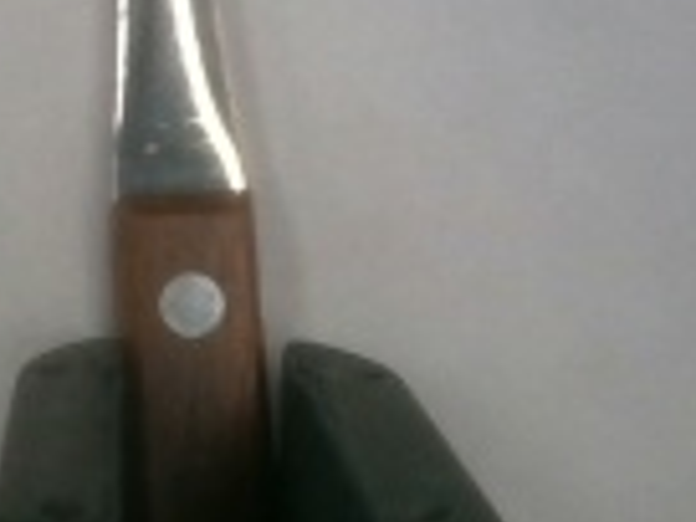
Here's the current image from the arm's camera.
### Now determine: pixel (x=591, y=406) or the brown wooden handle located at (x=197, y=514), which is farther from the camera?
pixel (x=591, y=406)

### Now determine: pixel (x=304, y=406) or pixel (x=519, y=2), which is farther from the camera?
pixel (x=519, y=2)

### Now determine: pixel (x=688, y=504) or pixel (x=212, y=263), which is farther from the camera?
pixel (x=688, y=504)

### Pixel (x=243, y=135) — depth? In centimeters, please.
11.1

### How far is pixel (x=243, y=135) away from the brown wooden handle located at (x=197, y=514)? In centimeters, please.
4.1

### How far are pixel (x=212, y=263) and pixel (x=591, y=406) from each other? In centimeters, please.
4.6

